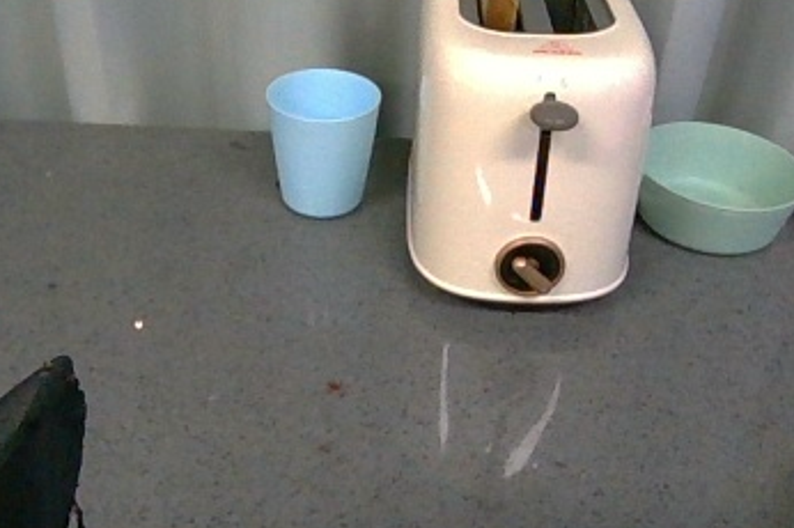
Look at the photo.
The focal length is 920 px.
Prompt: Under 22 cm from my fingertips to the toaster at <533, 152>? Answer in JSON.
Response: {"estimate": false}

